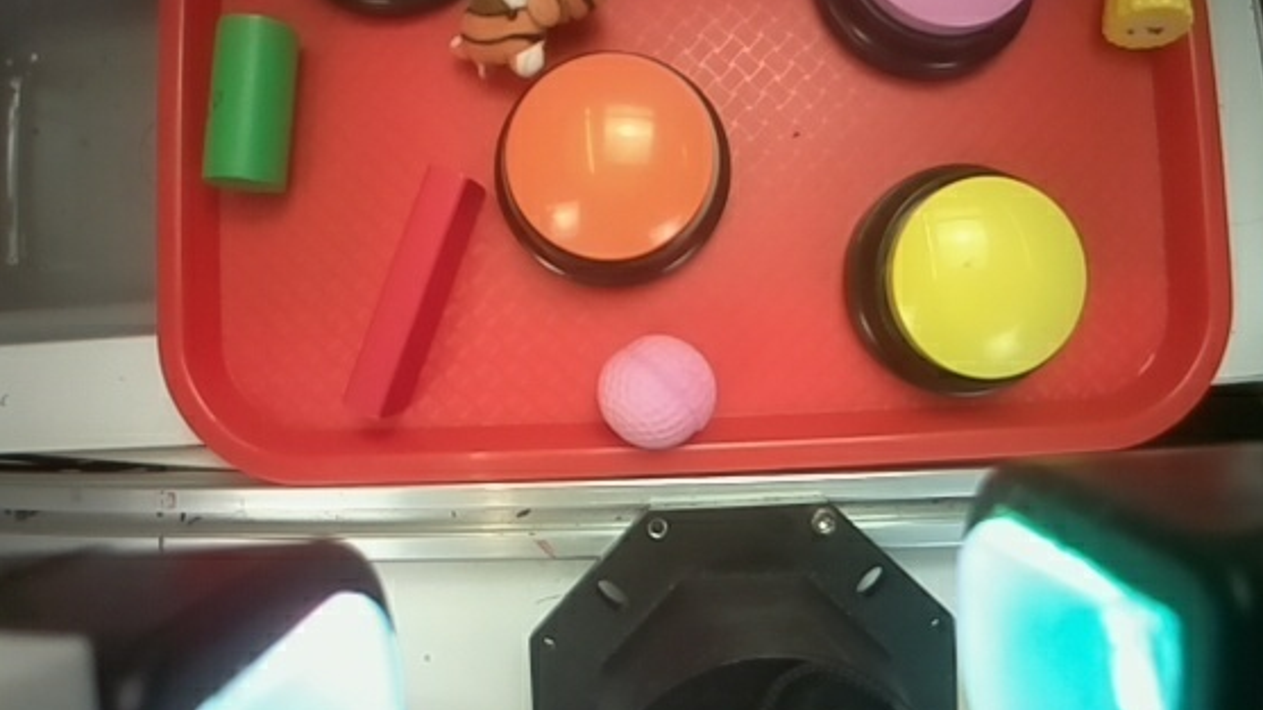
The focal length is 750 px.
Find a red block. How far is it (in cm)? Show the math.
Pixel: (418, 293)
Endpoints: (384, 289), (443, 311)
Size in the image = √((443 - 384)² + (311 - 289)²) = 63 px
True size ≈ 2.3 cm
Distance = focal length × true size / size in the image = 750 × 2.3 / 63 = 27.4 cm
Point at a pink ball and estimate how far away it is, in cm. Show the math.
Pixel: (660, 391)
Endpoints: (613, 428), (701, 357)
Size in the image = √((701 - 613)² + (428 - 357)²) = 113 px
True size ≈ 4.0 cm
Distance = focal length × true size / size in the image = 750 × 4.0 / 113 = 26.5 cm
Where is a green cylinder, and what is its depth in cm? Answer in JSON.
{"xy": [252, 98], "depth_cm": 26.9}
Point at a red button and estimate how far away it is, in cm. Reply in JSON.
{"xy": [611, 153], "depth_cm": 25.5}
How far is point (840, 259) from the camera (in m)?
0.29
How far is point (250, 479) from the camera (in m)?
0.28
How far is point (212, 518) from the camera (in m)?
0.28
